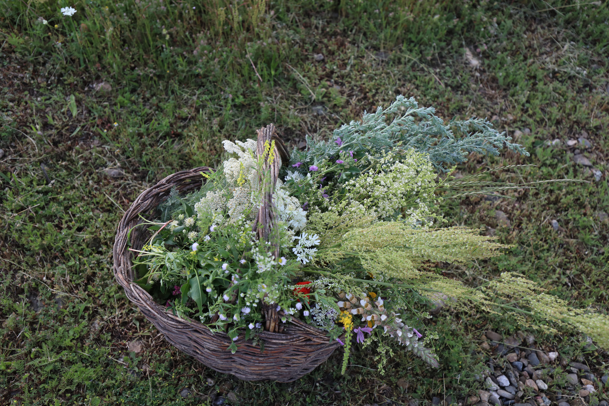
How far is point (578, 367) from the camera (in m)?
2.775
